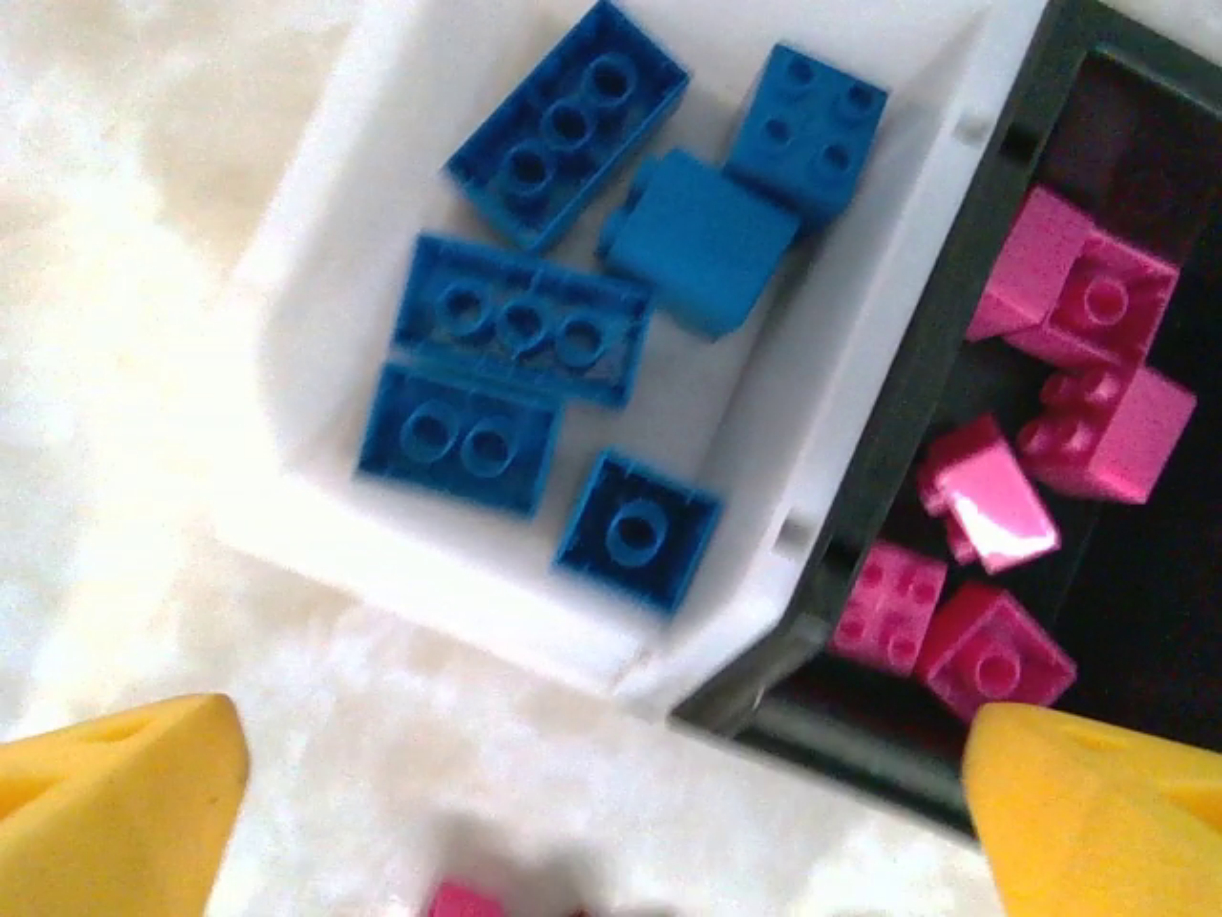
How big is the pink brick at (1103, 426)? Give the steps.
Physical size ≈ 3.9 cm
Opposite edges: (1069, 494), (1134, 368)
Size in pixels = √((1134 - 1069)² + (494 - 368)²) = 142 px
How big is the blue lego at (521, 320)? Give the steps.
Physical size ≈ 6.2 cm
Opposite edges: (406, 291), (639, 350)
Size in pixels = √((639 - 406)² + (350 - 291)²) = 240 px
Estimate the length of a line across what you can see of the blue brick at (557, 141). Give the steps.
Physical size ≈ 6.4 cm
Opposite edges: (487, 217), (651, 40)
Size in pixels = √((651 - 487)² + (217 - 40)²) = 241 px
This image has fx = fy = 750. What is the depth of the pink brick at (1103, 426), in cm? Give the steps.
Distance from the camera = focal length · physical size / size in pixels = 750 · 3.9 / 142 = 20.6 cm
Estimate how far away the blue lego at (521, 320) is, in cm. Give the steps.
Distance from the camera = focal length · physical size / size in pixels = 750 · 6.2 / 240 = 19.4 cm
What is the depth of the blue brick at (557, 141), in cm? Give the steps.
Distance from the camera = focal length · physical size / size in pixels = 750 · 6.4 / 241 = 19.9 cm
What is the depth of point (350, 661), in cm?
21.9
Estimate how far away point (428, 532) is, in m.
0.18
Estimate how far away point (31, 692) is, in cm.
21.2
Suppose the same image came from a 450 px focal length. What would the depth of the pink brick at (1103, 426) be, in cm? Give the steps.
Distance from the camera = focal length · physical size / size in pixels = 450 · 3.9 / 142 = 12.4 cm
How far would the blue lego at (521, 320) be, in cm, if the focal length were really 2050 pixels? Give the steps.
Distance from the camera = focal length · physical size / size in pixels = 2050 · 6.2 / 240 = 53.0 cm
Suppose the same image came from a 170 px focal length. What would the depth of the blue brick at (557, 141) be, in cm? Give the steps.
Distance from the camera = focal length · physical size / size in pixels = 170 · 6.4 / 241 = 4.5 cm
